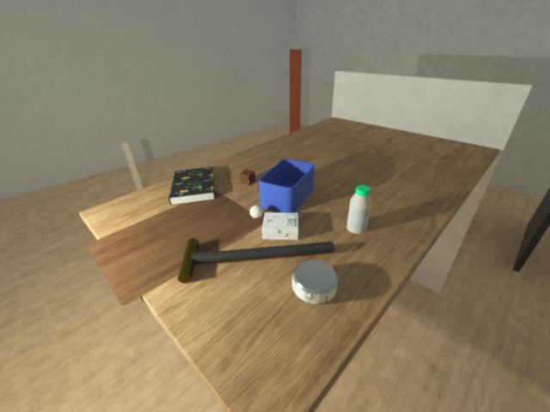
Q: In the actual world, the can at pixel (314, 281) is how far from the hammer at pixel (244, 255) in centimeters? Just the number.
A: 16.6
Q: What's the distance from my viewpoint to the hammer at pixel (244, 255) in centimeters? Just the number.
A: 58.0
Q: Find which of the can at pixel (314, 281) and the bottle at pixel (359, 210) lies farther from the camera.
A: bottle
Q: Where along the depth axis is the box at pixel (280, 226), counting from the camera in centimeters? Just the number.
A: 64.6
Q: Which is more close to camera, the point at (300, 137) or the point at (248, 231)?
A: point at (248, 231)
Q: In three-dimensional space, how far apart are the bottle at pixel (359, 210) and the box at pixel (280, 226) in centimeters? Just the number.
A: 18.7
